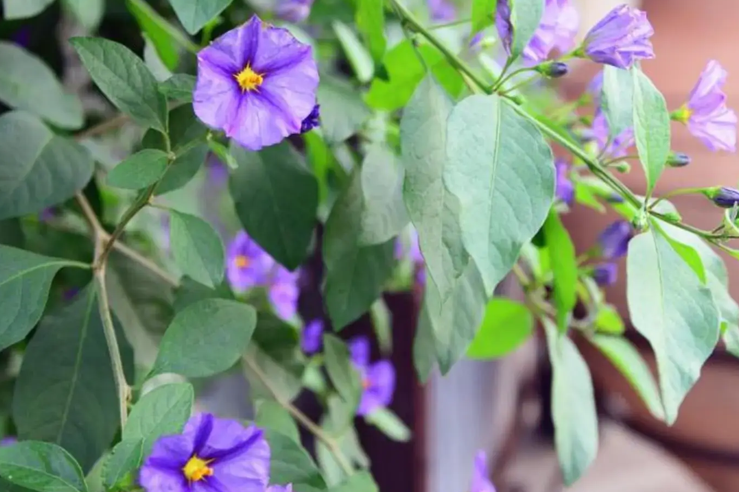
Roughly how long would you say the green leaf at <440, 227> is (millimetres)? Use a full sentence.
Along its longest axis, the green leaf at <440, 227> measures 63mm.
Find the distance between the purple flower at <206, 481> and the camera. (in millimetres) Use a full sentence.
The range from the camera to the purple flower at <206, 481> is 250mm.
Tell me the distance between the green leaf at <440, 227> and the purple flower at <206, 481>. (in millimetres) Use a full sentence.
The 3D distance between the green leaf at <440, 227> and the purple flower at <206, 481> comes to 73mm.
